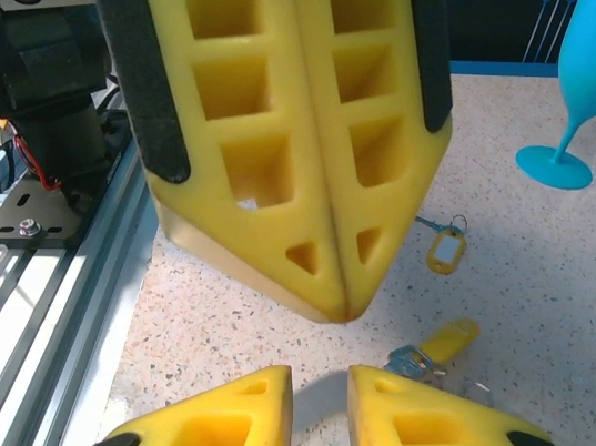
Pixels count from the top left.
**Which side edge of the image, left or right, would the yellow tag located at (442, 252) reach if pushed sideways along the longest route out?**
left

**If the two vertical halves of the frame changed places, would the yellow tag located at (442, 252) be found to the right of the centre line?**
no

